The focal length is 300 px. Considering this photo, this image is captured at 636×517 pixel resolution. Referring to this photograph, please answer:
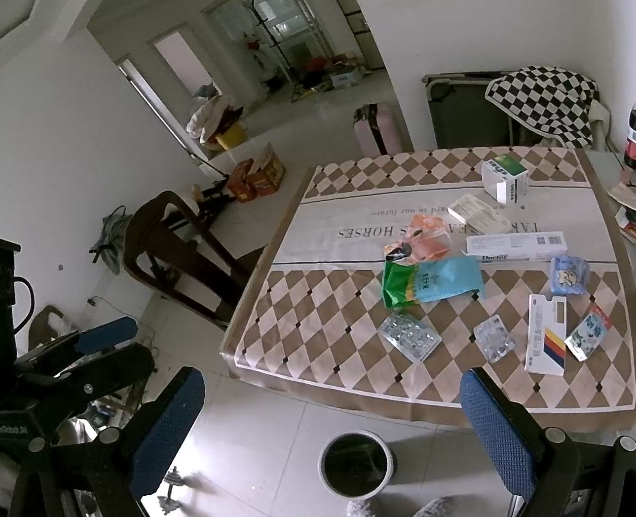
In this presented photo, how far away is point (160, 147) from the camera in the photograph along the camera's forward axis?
2.35m

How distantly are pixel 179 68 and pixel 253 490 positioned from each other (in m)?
4.72

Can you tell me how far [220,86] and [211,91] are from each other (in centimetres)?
26.0

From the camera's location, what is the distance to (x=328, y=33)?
3231mm

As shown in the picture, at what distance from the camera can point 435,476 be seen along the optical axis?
2.726 ft

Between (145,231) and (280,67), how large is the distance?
4.28 m

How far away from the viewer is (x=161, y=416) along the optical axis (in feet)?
0.26

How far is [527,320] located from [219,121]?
3787 mm

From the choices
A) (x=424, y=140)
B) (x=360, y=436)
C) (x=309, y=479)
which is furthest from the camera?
(x=424, y=140)

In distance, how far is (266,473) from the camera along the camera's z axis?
3.609 feet

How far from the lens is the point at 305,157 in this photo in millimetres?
2609

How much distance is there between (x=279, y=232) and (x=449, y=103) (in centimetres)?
97.3

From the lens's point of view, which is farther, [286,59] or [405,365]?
[286,59]

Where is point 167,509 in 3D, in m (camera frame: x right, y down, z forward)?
(-0.830, 1.291, 1.042)

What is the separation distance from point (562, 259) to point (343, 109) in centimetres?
300.3

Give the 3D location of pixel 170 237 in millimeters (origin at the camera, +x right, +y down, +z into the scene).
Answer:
(-601, -92, 1138)

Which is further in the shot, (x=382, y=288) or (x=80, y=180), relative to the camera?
(x=80, y=180)

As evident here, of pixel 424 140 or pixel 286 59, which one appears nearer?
pixel 424 140

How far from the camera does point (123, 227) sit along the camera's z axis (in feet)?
5.86

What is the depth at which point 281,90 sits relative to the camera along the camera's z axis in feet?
14.81

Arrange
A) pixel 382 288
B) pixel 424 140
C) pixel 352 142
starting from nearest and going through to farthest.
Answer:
1. pixel 382 288
2. pixel 424 140
3. pixel 352 142

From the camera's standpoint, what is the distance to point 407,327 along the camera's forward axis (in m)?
0.51

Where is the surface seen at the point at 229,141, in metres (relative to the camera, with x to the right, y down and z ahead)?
(-1.137, -1.511, 3.600)
